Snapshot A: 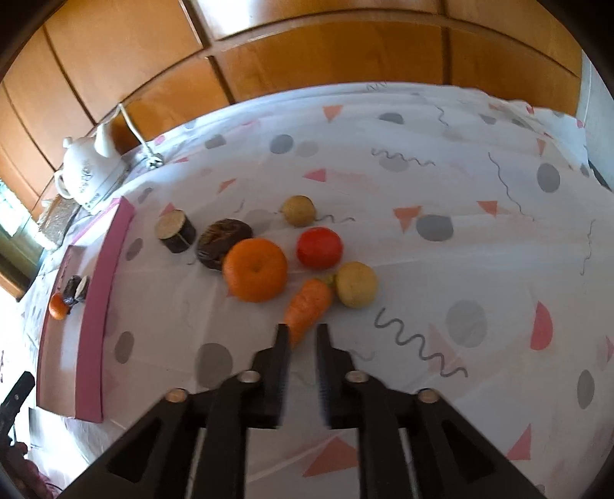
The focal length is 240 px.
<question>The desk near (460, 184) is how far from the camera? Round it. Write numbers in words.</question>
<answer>Seventeen centimetres</answer>
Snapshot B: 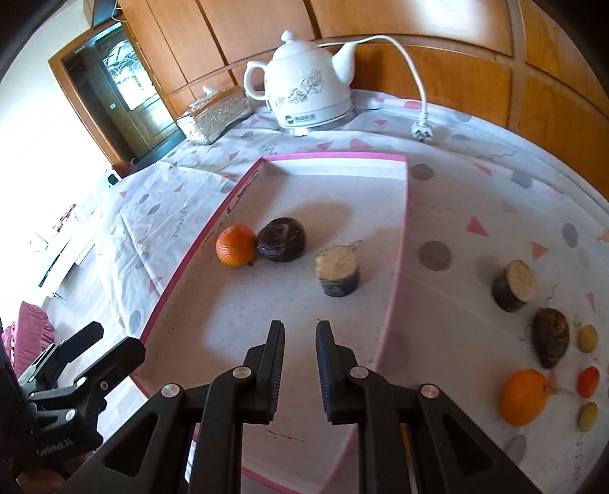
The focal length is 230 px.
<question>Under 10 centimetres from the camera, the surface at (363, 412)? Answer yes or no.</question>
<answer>Yes</answer>
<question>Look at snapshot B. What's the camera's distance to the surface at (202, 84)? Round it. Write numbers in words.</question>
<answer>Sixty-seven centimetres</answer>
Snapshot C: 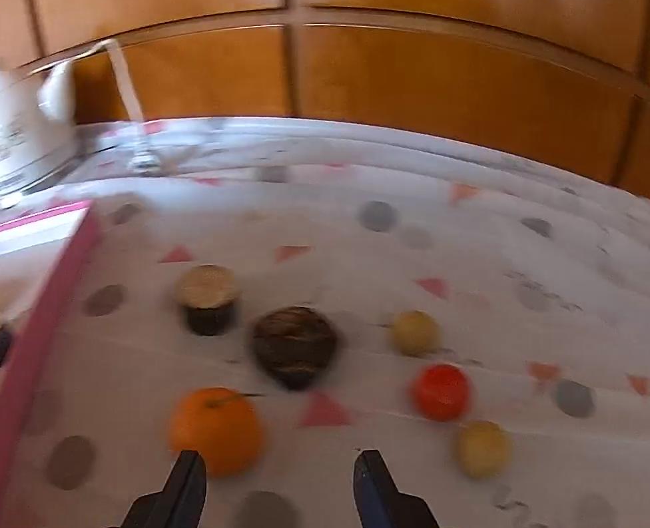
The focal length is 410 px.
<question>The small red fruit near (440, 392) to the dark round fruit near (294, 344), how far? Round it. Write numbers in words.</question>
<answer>Eight centimetres</answer>
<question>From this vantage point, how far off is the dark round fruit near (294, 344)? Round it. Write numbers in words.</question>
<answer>Twenty centimetres</answer>
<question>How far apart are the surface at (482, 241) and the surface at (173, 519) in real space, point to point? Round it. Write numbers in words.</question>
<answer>Thirty centimetres</answer>
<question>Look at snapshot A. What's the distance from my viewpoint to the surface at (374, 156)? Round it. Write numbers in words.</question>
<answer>Twenty-two centimetres</answer>
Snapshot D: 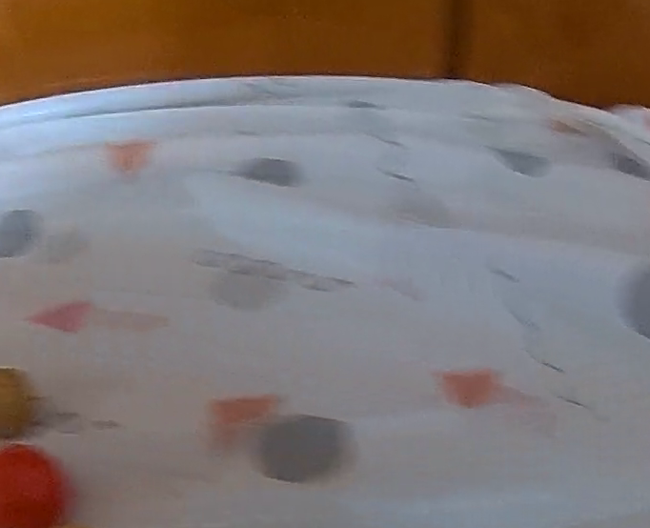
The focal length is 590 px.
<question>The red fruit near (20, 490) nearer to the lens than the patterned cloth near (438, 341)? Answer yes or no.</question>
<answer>Yes</answer>
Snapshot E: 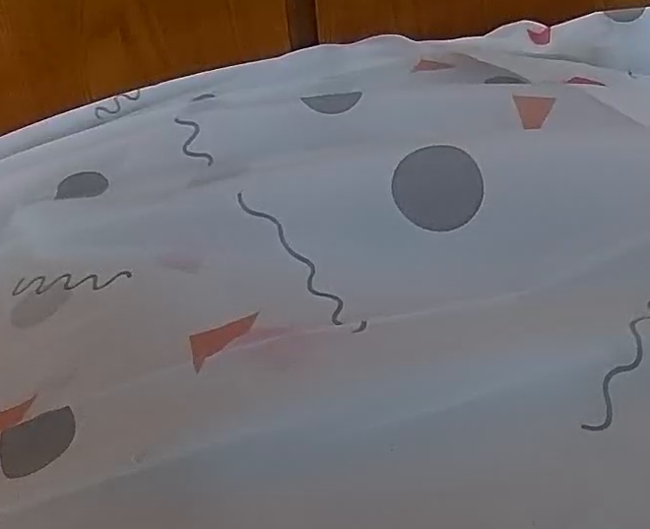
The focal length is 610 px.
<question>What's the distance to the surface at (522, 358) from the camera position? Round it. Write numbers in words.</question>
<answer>Seventeen centimetres</answer>
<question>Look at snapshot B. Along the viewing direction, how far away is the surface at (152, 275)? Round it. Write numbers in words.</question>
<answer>Twenty-six centimetres</answer>
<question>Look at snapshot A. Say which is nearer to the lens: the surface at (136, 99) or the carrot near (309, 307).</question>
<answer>The carrot near (309, 307)</answer>
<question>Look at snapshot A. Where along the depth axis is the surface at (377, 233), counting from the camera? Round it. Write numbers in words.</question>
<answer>Seventeen centimetres</answer>
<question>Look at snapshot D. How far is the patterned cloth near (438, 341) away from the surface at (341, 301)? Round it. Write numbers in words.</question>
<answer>Four centimetres</answer>
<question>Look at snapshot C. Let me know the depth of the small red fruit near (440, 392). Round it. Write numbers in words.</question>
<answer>Eighteen centimetres</answer>
